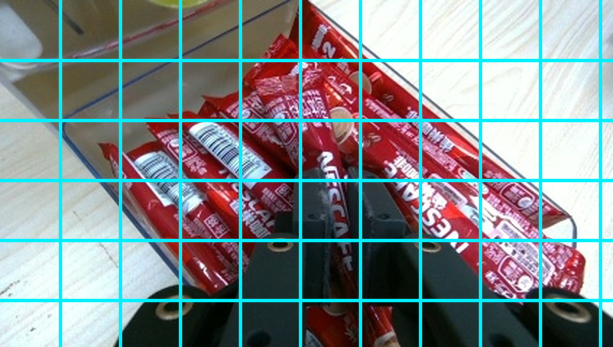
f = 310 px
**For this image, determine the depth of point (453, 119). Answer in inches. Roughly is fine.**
9 inches

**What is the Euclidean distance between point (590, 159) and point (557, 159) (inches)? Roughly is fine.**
1 inch

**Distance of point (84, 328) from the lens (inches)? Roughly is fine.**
6 inches

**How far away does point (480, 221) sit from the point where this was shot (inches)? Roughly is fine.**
4 inches

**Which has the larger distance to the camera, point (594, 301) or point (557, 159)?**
Point (557, 159)

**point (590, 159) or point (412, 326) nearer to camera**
Point (412, 326)

